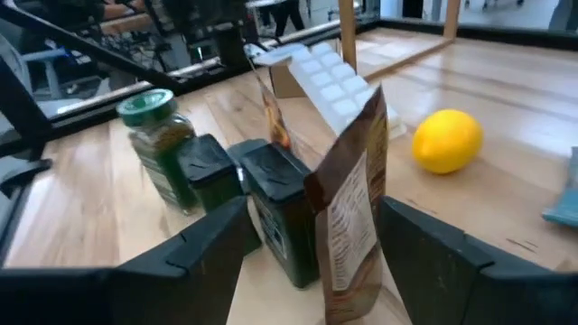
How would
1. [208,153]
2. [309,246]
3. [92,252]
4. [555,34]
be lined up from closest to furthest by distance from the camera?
[309,246] → [208,153] → [92,252] → [555,34]

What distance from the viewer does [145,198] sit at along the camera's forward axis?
0.309m

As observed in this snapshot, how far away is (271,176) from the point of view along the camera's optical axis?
0.166 metres

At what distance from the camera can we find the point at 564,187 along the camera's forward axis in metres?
0.226

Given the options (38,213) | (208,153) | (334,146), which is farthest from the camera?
(38,213)

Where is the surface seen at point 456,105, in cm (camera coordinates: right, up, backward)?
(20.4, 6.8, -35.1)

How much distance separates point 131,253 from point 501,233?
289mm

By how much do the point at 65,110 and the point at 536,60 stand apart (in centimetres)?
77.6

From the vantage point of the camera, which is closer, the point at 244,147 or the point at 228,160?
the point at 228,160

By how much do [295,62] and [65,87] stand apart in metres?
2.278

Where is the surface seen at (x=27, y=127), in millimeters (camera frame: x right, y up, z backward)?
(-411, 54, -457)

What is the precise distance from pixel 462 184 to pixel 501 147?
7.1 centimetres

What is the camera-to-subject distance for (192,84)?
55.1cm

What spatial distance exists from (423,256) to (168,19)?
1.024ft

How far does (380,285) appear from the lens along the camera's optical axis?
0.184 metres

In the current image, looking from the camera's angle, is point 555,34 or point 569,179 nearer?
point 569,179

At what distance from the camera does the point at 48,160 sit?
415 mm

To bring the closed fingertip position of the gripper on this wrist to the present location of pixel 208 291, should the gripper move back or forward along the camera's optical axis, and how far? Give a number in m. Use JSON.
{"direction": "back", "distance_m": 0.043}

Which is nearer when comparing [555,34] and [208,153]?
[208,153]

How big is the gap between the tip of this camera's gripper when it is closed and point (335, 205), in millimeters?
8

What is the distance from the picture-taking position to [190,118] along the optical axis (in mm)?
457

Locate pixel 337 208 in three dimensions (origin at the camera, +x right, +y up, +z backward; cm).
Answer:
(1.9, -1.8, -11.1)

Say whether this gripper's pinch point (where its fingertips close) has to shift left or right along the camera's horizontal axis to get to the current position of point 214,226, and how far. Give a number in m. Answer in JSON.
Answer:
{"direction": "left", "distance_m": 0.030}

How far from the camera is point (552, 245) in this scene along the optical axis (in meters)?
0.189

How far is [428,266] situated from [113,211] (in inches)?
12.31

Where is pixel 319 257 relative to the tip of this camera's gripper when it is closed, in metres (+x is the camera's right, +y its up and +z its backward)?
(0.002, -0.021, -0.012)

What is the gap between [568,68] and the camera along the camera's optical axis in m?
0.379
